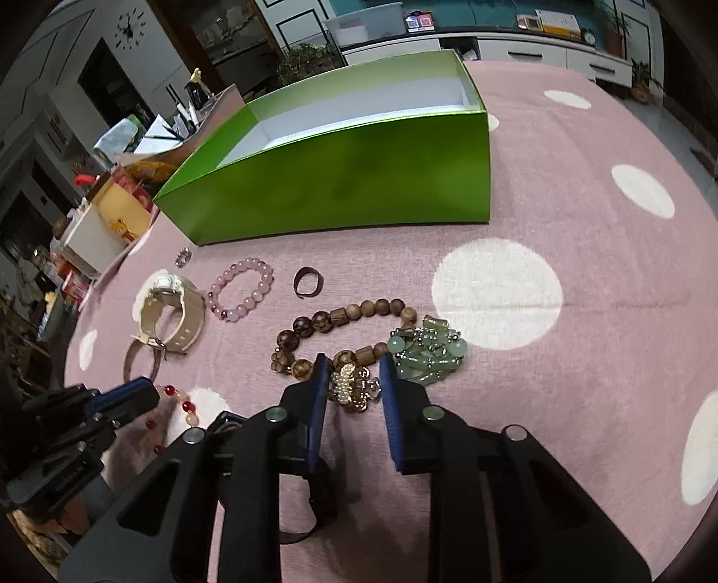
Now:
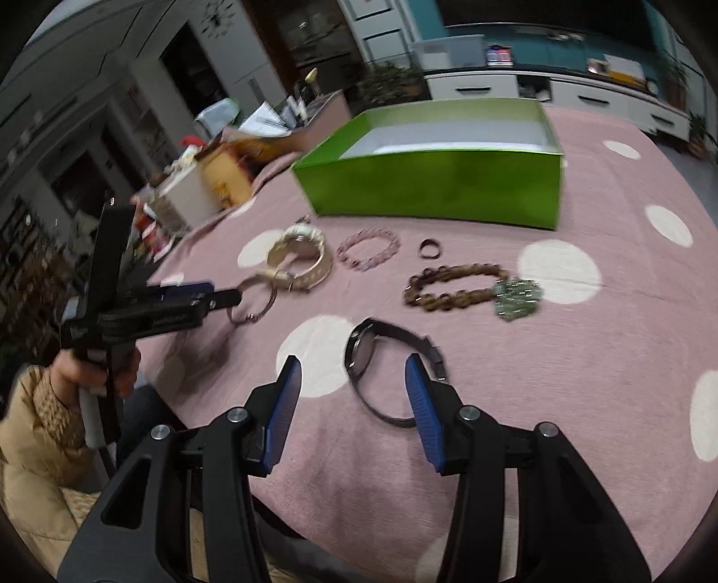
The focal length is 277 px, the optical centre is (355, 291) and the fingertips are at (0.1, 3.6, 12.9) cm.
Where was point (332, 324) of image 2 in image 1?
[207, 399]
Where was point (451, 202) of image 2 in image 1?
[345, 204]
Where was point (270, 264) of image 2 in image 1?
[144, 326]
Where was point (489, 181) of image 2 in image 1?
[393, 165]
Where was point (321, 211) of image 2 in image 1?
[200, 240]
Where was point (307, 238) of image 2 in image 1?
[170, 291]
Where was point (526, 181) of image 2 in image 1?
[442, 157]
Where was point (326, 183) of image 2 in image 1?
[197, 205]
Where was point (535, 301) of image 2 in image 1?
[453, 359]
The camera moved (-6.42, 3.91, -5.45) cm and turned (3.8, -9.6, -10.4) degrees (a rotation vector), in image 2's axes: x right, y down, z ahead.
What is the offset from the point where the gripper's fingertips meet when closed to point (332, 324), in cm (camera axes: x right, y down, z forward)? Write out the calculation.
Match in image 1: (207, 399)
Lens distortion: too large to triangulate
Estimated depth ~ 21.6 cm
Right of the camera = (x - centre x) * depth / focal length = (332 - 355) * 21.6 / 277 = -1.8 cm
Down from the camera = (y - centre y) * depth / focal length = (324 - 291) * 21.6 / 277 = 2.6 cm
Offset = (right, down, depth) - fingertips = (-1.8, 2.6, 21.6) - (0.1, 3.6, 12.9) = (-1.9, -1.0, 8.7) cm
Would the fingertips close on that exact spot? no
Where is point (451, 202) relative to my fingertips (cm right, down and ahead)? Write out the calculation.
Match in image 1: (345, 204)
Lens distortion: too large to triangulate
Estimated depth ~ 23.1 cm
Right of the camera ~ 8.7 cm
Down from the camera ~ -8.0 cm
Offset = (right, down, depth) - fingertips = (8.7, -8.0, 23.1) - (0.1, 3.6, 12.9) = (8.6, -11.6, 10.2) cm
Would the fingertips close on that exact spot? no
